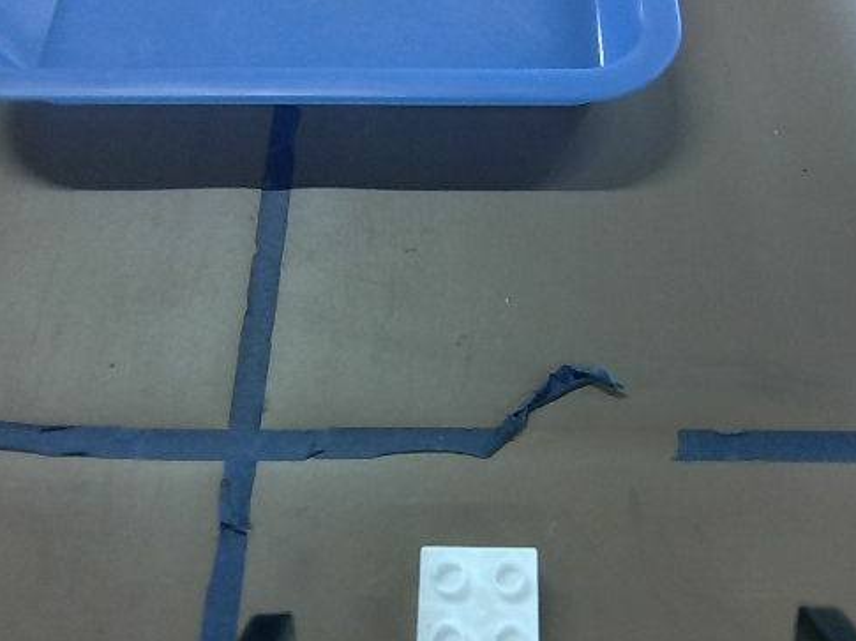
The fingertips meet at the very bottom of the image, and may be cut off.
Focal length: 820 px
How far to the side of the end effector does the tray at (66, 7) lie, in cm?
From here, 17.7 centimeters left.

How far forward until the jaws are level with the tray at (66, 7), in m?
Around 0.179 meters to go.

